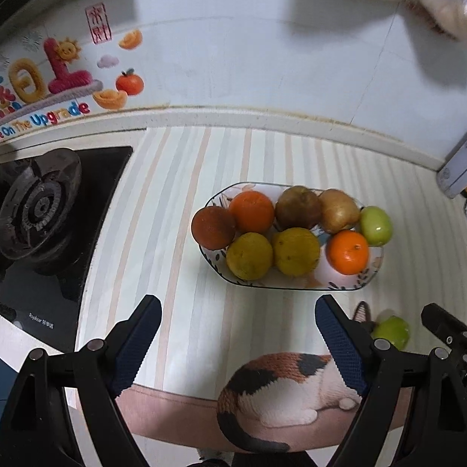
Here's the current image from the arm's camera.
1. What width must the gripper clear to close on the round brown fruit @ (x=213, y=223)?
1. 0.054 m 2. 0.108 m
1.
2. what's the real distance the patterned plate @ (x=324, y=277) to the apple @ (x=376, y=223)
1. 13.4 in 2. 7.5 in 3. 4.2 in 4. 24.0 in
3.
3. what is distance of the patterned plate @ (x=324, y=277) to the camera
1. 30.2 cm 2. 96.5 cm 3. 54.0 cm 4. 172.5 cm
1.
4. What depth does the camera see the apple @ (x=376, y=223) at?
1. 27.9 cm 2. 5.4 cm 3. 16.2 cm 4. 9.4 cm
1.
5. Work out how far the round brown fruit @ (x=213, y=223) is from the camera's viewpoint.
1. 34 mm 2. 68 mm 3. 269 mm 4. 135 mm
3.
